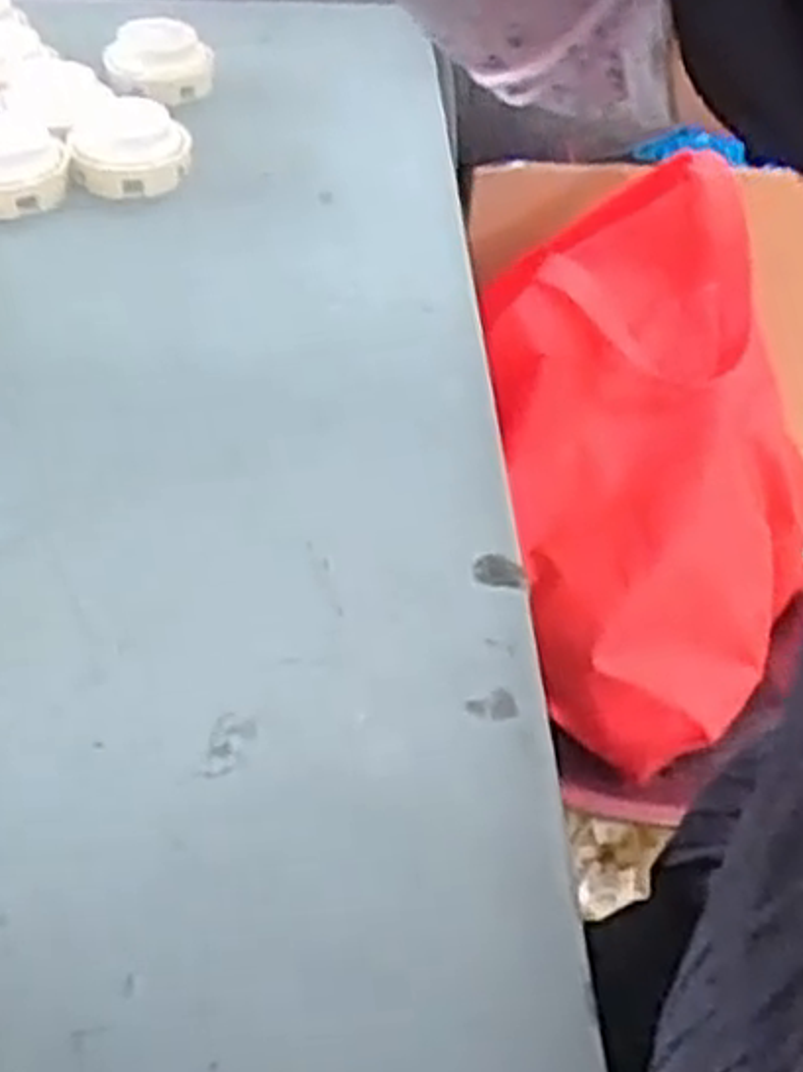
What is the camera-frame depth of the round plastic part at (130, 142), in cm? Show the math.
Opposite edges: (66, 148), (192, 148)
Real size parallel to the image plane ≈ 6.6 cm
Size in pixels = 192 − 66 = 126 px
Focal length ≈ 1330 px
Distance = focal length × real size ÷ size in pixels = 1330 × 6.6 ÷ 126 = 69.7 cm
